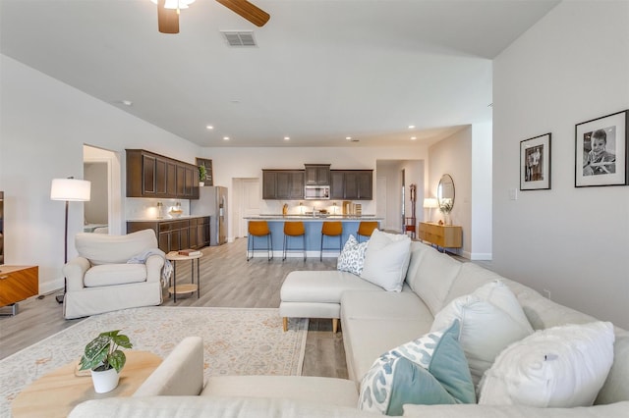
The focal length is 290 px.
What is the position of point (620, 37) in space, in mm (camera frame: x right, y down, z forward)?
(2103, -1178, 2002)

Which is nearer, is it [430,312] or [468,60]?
[430,312]

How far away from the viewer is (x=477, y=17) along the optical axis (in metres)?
2.65

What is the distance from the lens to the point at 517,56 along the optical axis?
9.98ft

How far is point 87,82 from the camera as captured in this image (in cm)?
415

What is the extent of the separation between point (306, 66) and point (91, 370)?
11.4 feet

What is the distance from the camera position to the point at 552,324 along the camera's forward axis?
3.44 feet

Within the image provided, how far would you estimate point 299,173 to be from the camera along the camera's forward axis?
8500 mm

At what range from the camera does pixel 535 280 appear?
2873mm

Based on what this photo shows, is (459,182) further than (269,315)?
Yes

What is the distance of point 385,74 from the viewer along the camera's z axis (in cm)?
377

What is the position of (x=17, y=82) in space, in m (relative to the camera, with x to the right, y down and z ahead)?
(-3.65, -1.55, 3.58)

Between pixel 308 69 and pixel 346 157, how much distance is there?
5.21m

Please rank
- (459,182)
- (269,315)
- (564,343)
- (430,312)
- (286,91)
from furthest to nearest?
1. (459,182)
2. (286,91)
3. (269,315)
4. (430,312)
5. (564,343)

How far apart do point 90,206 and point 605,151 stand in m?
9.71

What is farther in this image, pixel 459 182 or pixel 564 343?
pixel 459 182

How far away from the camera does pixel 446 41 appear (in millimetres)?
3027

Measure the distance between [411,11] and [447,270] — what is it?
223 centimetres

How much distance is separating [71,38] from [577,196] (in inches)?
195

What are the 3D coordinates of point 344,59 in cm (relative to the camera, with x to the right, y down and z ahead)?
(35, -174, 338)

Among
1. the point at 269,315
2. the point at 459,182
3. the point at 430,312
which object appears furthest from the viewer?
the point at 459,182

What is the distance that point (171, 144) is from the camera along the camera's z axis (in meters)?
7.14

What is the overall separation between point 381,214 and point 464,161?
6.06m
